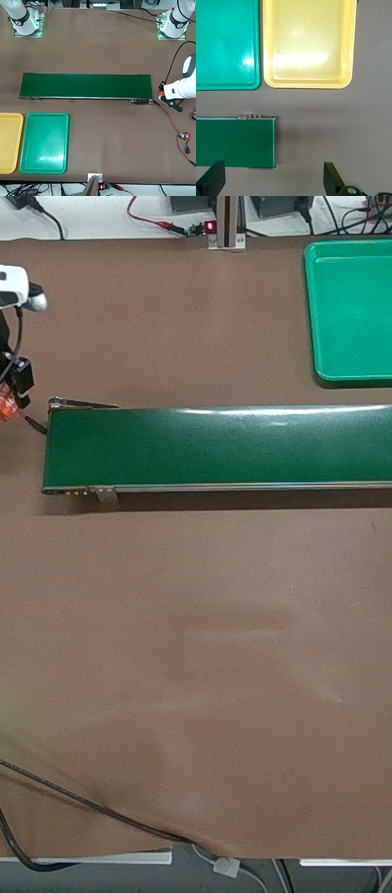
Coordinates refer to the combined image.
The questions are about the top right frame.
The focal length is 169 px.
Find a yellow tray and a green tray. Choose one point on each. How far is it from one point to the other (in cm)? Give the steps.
Yellow tray: pixel (309, 43), depth ≈ 51.5 cm
Green tray: pixel (216, 43), depth ≈ 52.5 cm
Gap in the image plane ≈ 28.9 cm
Depth gap = 52.5 − 51.5 = 1.0 cm
Distance = √(gap in the image plane² + depth gap²) = √(28.9² + 1.0²) = 28.9 cm
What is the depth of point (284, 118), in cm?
55.3
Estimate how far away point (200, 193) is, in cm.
11.0
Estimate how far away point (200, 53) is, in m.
0.533
